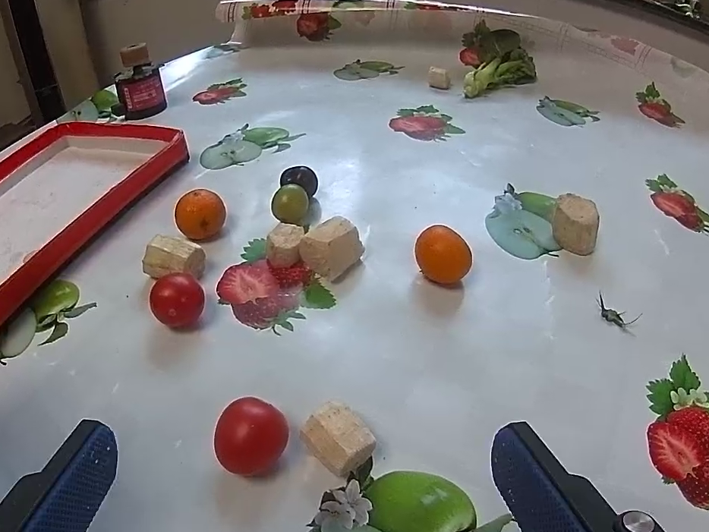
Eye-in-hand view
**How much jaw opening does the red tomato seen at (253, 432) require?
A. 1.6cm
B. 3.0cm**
B. 3.0cm

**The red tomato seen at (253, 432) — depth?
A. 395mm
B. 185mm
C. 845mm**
B. 185mm

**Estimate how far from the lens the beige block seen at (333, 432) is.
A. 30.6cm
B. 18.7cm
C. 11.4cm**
B. 18.7cm

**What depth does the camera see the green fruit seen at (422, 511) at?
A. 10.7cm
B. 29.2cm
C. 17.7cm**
C. 17.7cm

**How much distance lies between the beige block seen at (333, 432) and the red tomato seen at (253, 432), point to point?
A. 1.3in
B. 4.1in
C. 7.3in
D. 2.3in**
A. 1.3in

